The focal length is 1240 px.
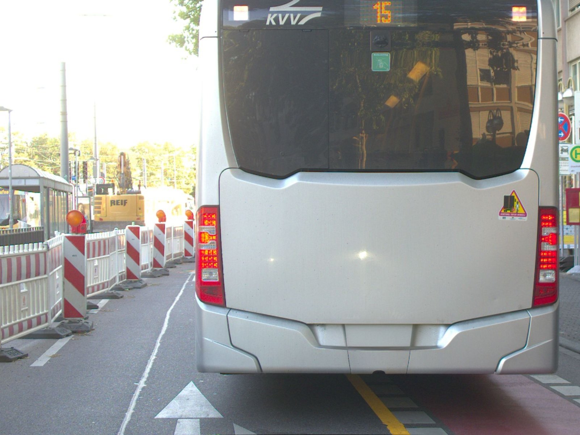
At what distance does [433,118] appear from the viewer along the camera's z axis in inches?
322

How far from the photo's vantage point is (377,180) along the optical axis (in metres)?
8.18

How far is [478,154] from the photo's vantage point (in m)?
8.26

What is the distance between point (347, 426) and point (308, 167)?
1.84m

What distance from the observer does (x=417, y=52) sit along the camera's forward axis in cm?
816

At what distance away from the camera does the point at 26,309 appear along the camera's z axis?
13186mm

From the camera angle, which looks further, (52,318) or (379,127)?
(52,318)

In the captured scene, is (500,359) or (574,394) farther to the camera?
(574,394)

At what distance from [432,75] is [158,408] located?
128 inches

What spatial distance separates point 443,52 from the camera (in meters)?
8.15

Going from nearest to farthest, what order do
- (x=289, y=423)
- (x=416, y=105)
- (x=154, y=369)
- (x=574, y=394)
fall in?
(x=416, y=105) < (x=289, y=423) < (x=574, y=394) < (x=154, y=369)

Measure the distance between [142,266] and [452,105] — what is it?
53.2 ft

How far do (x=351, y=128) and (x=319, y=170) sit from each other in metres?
0.35

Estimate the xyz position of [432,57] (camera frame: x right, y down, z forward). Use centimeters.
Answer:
(94, -104, 815)

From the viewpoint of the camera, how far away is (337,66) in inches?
323

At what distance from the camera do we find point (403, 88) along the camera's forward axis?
8173 millimetres

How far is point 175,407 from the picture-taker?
9.46 meters

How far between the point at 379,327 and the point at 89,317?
7.83 meters

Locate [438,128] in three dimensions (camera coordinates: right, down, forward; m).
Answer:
(0.98, -0.58, 8.17)

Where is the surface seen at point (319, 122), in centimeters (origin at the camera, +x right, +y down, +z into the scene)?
(20, -62, 815)

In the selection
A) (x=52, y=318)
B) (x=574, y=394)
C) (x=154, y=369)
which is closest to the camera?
(x=574, y=394)

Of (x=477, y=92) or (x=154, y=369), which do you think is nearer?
(x=477, y=92)

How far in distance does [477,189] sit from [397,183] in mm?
527
